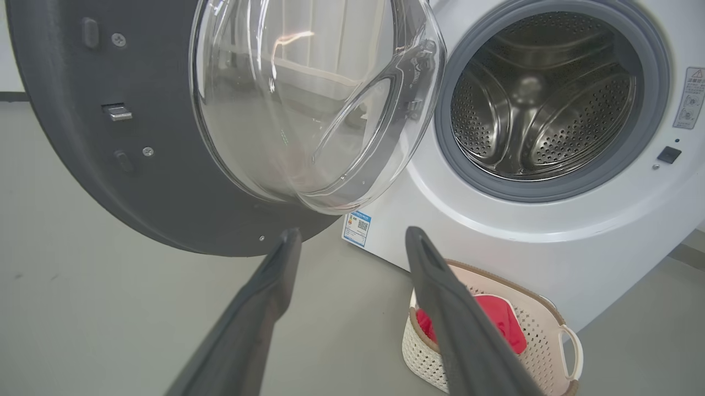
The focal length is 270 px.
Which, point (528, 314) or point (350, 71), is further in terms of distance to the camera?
point (528, 314)

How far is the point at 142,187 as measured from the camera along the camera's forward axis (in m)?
0.194

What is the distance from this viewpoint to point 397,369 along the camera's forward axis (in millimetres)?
528

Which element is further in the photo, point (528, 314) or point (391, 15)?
point (528, 314)

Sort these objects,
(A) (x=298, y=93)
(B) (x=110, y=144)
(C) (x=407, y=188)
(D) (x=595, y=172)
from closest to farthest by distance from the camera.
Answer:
(B) (x=110, y=144)
(A) (x=298, y=93)
(D) (x=595, y=172)
(C) (x=407, y=188)

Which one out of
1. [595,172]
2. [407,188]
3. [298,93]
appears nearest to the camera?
[298,93]

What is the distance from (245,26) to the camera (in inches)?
7.63

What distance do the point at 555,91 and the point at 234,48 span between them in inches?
29.52

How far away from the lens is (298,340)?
550 millimetres

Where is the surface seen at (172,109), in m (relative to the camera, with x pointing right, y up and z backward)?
(-0.129, 0.060, -0.190)

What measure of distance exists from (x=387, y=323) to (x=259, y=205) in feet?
1.479

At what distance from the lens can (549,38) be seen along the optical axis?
57.5cm

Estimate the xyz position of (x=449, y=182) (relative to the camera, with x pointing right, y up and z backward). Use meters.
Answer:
(0.208, 0.020, -0.573)

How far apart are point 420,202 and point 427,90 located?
290 mm

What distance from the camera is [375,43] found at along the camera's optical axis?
0.991ft

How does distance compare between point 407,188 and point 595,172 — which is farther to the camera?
point 407,188

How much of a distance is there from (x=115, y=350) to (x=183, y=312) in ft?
0.409

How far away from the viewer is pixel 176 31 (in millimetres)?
171

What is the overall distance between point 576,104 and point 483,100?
8.42 inches

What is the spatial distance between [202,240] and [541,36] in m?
0.762

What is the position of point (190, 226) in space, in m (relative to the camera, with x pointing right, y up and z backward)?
(-0.146, -0.031, -0.241)

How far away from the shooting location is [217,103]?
211 mm

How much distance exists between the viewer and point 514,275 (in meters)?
0.572
